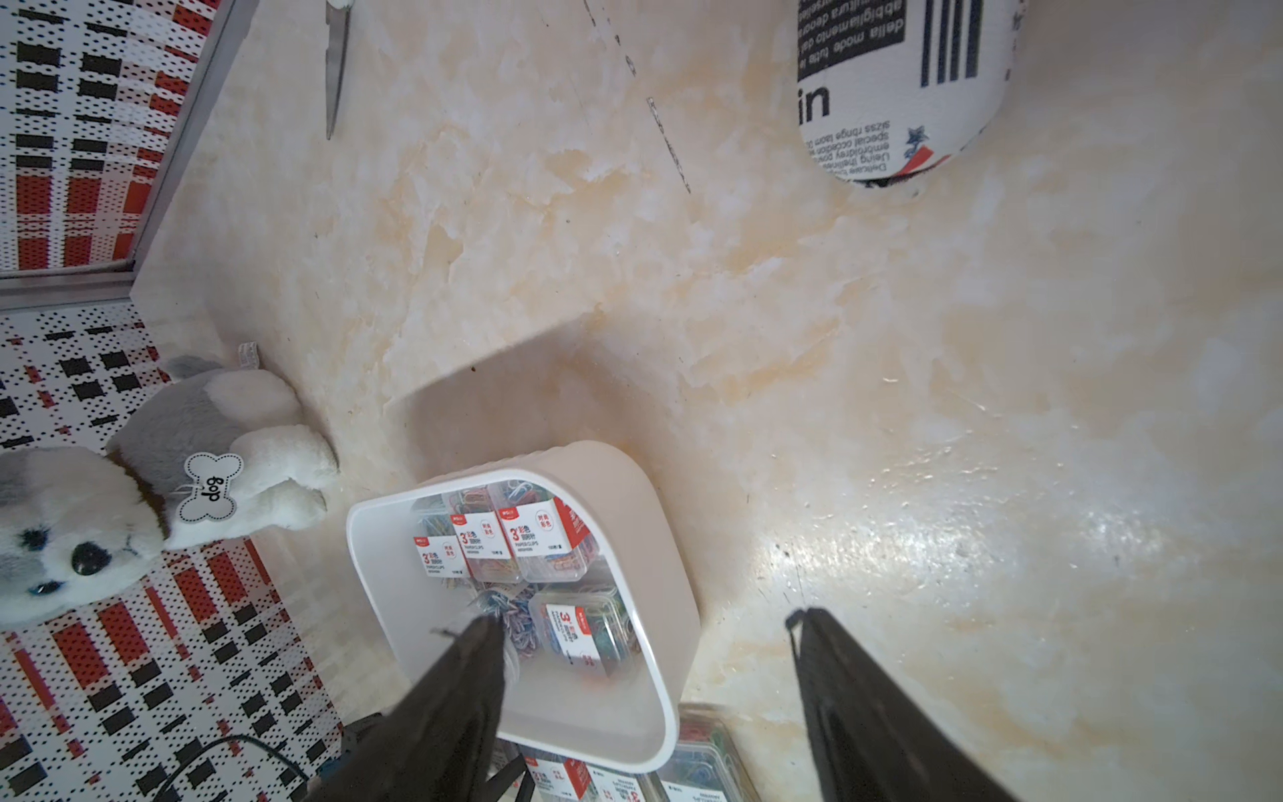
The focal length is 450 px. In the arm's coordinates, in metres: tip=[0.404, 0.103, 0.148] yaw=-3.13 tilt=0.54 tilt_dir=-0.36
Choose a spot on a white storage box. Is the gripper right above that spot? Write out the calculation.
White storage box: at (608, 725)
Spot straight below the gripper: (792, 436)
Error right in the picture ≈ -0.081 m
Error up in the picture ≈ -0.168 m
Picture right, in the arm's axes = (cos(yaw), sin(yaw)) = (cos(-3.13), sin(-3.13)) = (-1.000, -0.012)
Picture up, in the arm's axes = (-sin(yaw), cos(yaw)) = (0.012, -1.000)
Move = error right * picture right + error up * picture up = -0.081 * (-1.000, -0.012) + (-0.168) * (0.012, -1.000) = (0.079, 0.169) m
Target = tip + move = (0.404, 0.103) + (0.079, 0.169) = (0.483, 0.272) m
Distance to move = sqrt(0.079^2 + 0.169^2) = 0.187 m
Lined up (within 0.02 m)? 0.187 >= 0.02, so no
